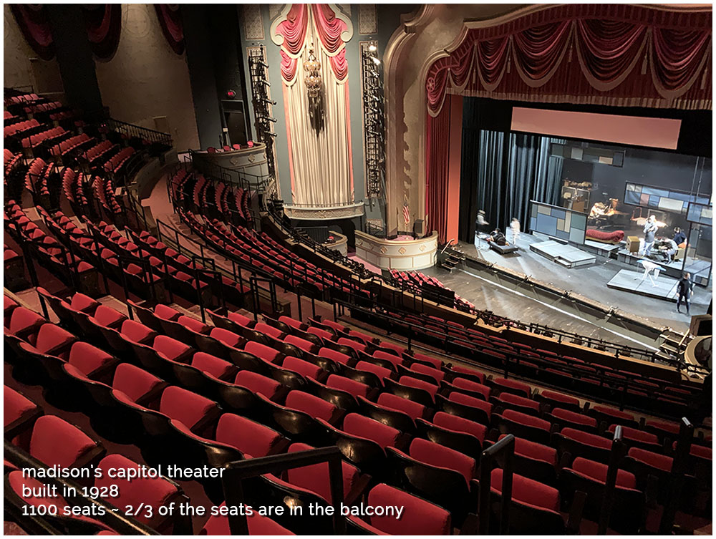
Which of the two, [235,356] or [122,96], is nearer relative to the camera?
[235,356]

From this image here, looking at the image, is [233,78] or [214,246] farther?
[233,78]

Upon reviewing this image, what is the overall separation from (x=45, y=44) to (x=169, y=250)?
10278mm

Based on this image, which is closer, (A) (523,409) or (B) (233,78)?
(A) (523,409)

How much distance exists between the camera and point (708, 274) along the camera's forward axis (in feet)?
37.0

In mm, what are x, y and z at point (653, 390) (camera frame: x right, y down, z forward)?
(2918, 1196, 4871)

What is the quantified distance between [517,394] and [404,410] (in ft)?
5.45

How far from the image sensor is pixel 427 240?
13.1m

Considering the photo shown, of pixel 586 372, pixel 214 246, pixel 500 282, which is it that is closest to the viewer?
pixel 586 372

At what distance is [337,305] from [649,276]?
851 centimetres

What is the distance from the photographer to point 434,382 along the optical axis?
4.41 m

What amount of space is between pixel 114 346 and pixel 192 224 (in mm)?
5438

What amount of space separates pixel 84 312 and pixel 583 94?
8784 mm

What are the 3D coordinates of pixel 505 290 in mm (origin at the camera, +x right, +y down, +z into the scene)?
(3521, 497, 11797)

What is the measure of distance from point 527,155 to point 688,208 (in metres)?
4.87

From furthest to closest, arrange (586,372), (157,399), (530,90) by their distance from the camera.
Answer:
(530,90)
(586,372)
(157,399)

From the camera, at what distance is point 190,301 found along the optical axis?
19.5 ft

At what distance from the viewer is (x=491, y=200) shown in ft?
51.2

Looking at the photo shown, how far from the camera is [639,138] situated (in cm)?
927

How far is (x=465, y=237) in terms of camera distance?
14.5 meters

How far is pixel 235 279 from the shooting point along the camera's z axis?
654cm

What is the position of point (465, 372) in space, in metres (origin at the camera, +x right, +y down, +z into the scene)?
(1.12, 1.07, 5.11)

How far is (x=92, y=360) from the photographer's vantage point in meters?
3.32
